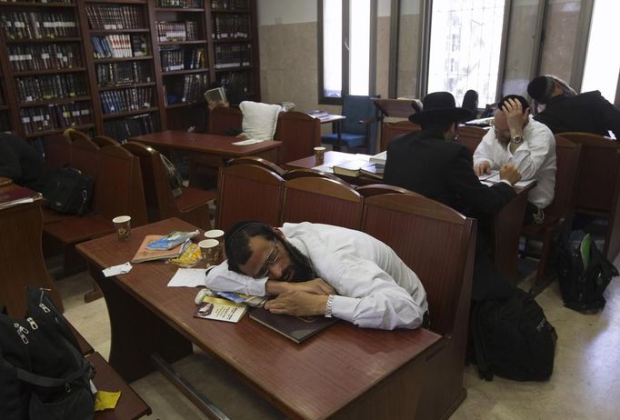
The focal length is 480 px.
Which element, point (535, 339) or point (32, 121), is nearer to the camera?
point (535, 339)

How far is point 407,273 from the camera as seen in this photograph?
1.54 metres

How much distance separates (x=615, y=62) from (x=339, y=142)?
2663 mm

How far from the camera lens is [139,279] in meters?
1.58

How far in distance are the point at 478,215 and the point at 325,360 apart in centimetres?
149

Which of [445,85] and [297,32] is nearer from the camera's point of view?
[445,85]

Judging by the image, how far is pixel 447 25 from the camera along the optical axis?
16.8 ft

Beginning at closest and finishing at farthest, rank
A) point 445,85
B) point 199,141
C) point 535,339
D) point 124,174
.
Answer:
1. point 535,339
2. point 124,174
3. point 199,141
4. point 445,85

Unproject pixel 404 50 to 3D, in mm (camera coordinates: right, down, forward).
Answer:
(1056, -1791, 5371)

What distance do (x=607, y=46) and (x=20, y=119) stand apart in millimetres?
5330

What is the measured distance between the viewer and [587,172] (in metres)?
2.97

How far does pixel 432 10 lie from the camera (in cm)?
516

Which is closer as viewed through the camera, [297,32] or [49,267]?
[49,267]

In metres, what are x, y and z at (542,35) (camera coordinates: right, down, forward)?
(2.14, -1.60, 4.40)

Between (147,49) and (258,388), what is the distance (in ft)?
17.0

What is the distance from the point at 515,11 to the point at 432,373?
13.2 feet

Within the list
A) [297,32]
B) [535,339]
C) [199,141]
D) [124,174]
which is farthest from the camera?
[297,32]

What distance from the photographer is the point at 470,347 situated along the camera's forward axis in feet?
7.22

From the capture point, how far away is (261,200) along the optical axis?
7.22 ft

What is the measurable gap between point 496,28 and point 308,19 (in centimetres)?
240

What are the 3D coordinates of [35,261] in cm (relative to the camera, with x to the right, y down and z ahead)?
(-148, 28, 258)

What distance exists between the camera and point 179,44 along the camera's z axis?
5773 mm

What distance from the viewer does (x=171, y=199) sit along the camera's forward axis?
10.3ft
